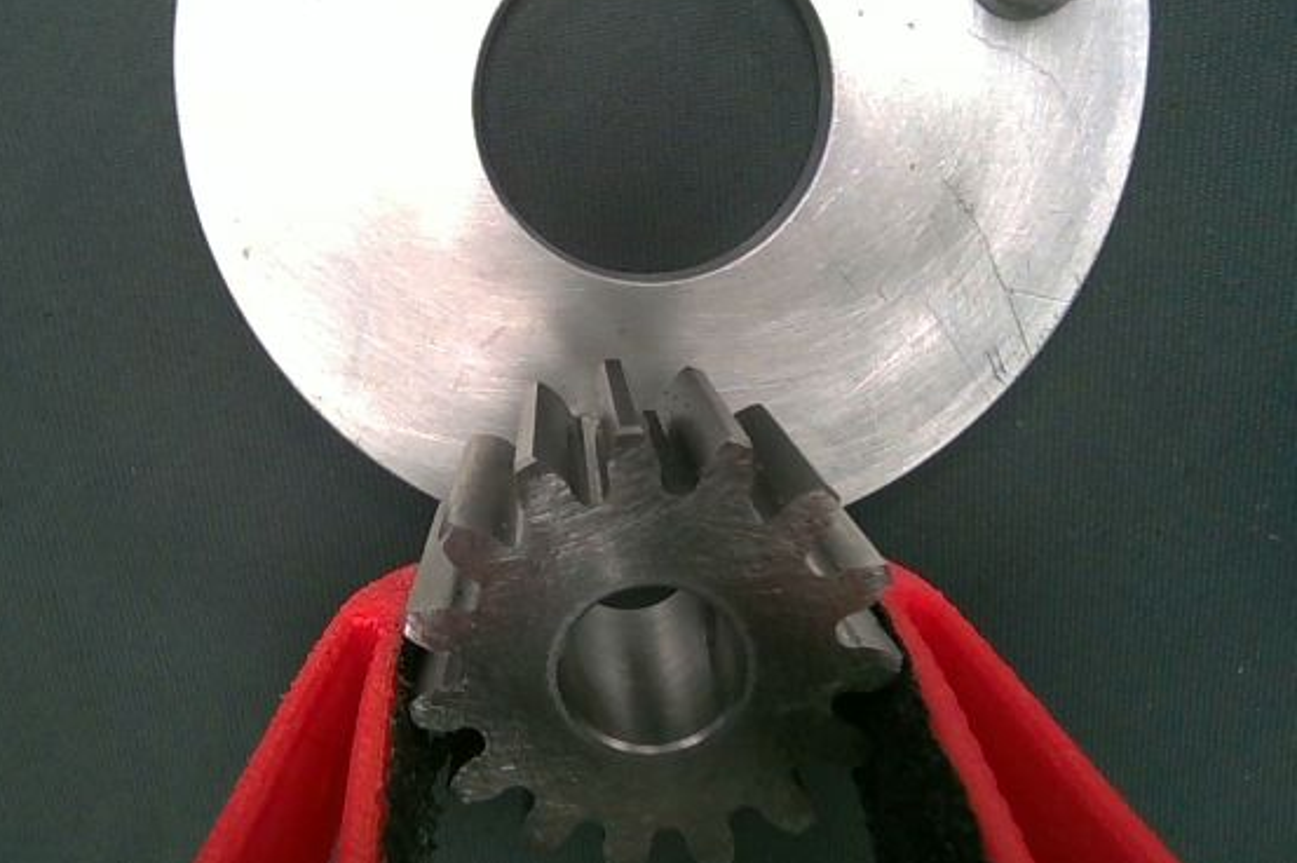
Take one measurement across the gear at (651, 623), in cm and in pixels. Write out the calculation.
True size ≈ 4.5 cm
Endpoints: (552, 846), (749, 408)
Size in the image = √((749 − 552)² + (846 − 408)²) = 480 px
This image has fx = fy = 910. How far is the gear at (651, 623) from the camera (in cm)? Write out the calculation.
Distance = focal length × true size ÷ size in the image = 910 × 4.5 ÷ 480 = 8.5 cm
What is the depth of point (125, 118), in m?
0.136
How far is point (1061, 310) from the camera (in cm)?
13.4
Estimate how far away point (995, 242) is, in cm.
13.2
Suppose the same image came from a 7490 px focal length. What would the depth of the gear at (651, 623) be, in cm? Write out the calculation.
Distance = focal length × true size ÷ size in the image = 7490 × 4.5 ÷ 480 = 70.2 cm
